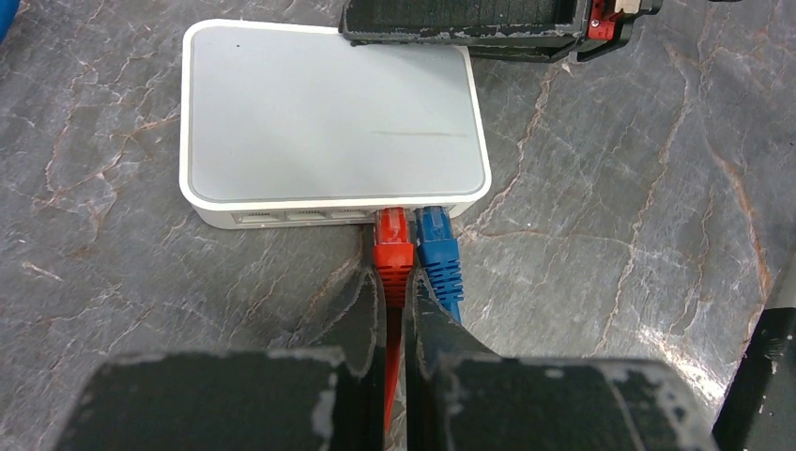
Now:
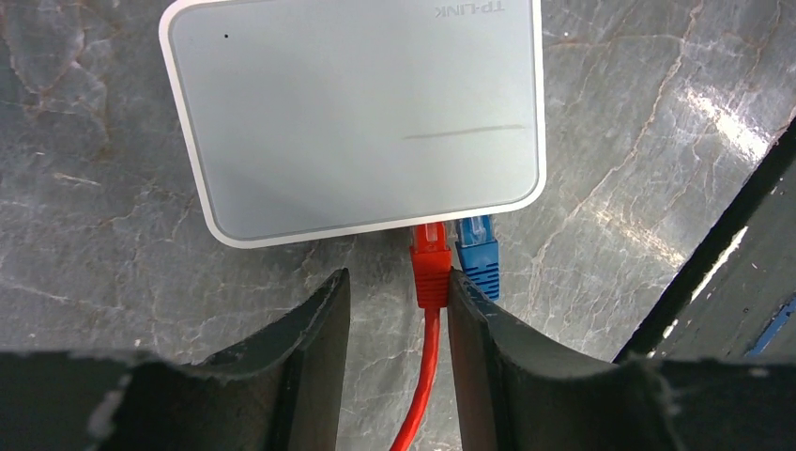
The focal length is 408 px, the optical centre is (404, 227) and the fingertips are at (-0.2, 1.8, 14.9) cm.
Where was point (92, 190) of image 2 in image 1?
[51, 284]
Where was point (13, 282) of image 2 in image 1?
out of view
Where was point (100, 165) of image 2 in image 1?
[74, 262]
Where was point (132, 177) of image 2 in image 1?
[99, 278]
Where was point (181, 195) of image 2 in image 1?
[138, 306]
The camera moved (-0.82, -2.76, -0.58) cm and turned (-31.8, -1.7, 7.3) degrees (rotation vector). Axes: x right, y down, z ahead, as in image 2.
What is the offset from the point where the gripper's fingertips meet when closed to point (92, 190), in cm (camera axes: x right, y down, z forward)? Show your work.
In image 1: (51, 284)
Lens distortion: small
Without the rotation = (51, 284) rotated by (31.8, 1.7, -7.3) degrees = (51, 97)
Disparity in y = 97 − 190 = -93 px
Pixels from centre = 97 − 227 = -130 px
Depth = (focal length × move down − pixels from centre × move ahead) ÷ disparity = (408 × (-2.76) − (-130) × (-0.58)) ÷ (-93) = (-1126.08 − 75.4) ÷ (-93) = -1201.48 ÷ (-93) = 12.9 cm
Right of the camera ≈ -10.0 cm
Down from the camera ≈ -1.2 cm
Offset = (right, down, depth) − fingertips = (-10.0, -1.2, 12.9) − (-0.2, 1.8, 14.9) = (-9.8, -3.0, -2.0) cm
Would closing now pinch that exact spot? no
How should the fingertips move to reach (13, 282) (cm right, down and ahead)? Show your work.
In image 1: out of view, so can't triangulate
Depth by eye ≈ 13.4 cm
Right of the camera ≈ -13.0 cm
Down from the camera ≈ 1.8 cm
Offset = (right, down, depth) − fingertips = (-13.0, 1.8, 13.4) − (-0.2, 1.8, 14.9) = (-12.8, 0.0, -1.5) cm
Would closing now pinch that exact spot? no
